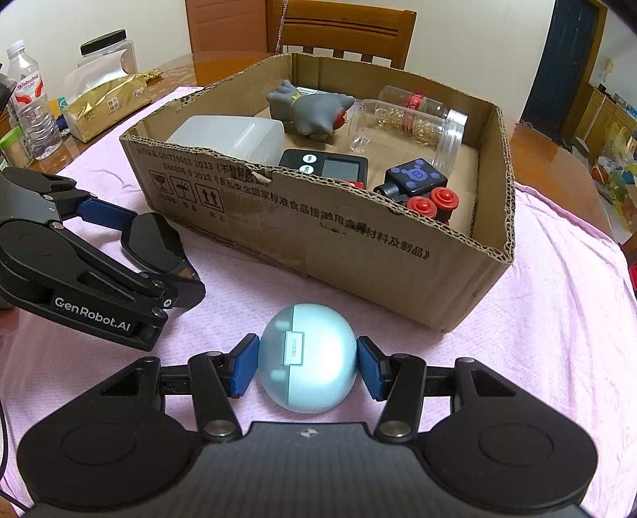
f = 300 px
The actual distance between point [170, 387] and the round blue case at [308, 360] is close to 2.4in.
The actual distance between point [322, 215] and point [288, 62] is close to 10.9in.
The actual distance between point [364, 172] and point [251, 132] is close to 3.5in.
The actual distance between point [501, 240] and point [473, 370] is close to 2.8in.
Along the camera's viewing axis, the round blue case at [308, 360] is 4.9in out.
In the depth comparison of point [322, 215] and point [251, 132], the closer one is point [322, 215].
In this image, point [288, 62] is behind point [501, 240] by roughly 6.8in.
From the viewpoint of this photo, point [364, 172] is 8.4in away.
